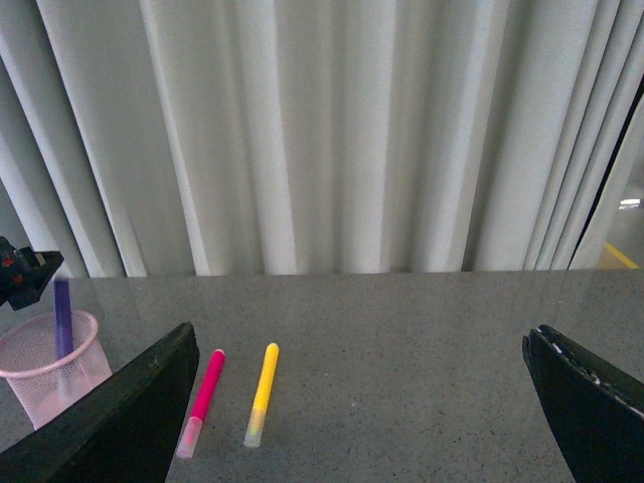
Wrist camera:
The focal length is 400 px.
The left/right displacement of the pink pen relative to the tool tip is 137 mm left.
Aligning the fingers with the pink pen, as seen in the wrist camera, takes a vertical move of 288 mm down.
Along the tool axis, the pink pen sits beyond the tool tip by 199 mm.
